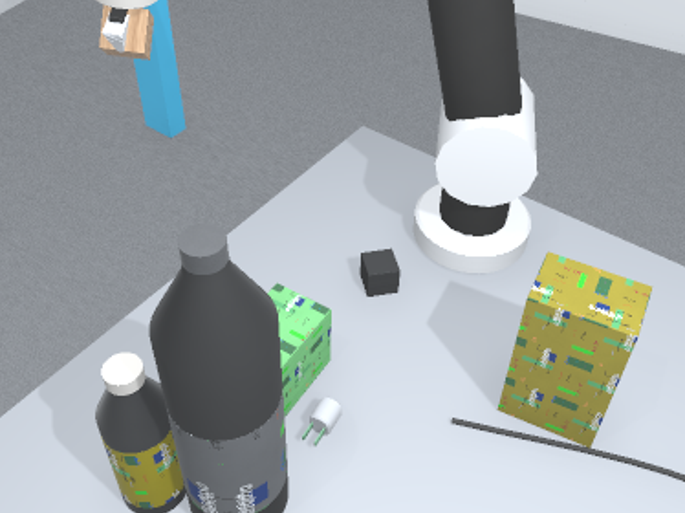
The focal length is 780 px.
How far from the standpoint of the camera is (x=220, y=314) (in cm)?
49.6

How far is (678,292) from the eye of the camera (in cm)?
88.2

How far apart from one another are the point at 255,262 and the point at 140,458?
12.89 inches

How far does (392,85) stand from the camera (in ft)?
9.353

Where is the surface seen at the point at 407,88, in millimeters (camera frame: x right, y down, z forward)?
(238, -614, 2835)

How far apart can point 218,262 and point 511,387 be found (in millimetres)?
365

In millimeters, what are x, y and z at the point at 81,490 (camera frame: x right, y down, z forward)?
(-231, 207, 701)

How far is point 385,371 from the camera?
0.798 meters

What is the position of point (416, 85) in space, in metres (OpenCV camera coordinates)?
(0.273, -0.631, 2.854)

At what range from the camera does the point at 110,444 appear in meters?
0.610

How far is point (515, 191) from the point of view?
2.675 feet

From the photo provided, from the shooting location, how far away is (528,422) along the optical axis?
756 millimetres

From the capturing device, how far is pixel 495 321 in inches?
33.35

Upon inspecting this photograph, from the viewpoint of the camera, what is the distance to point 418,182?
3.320ft
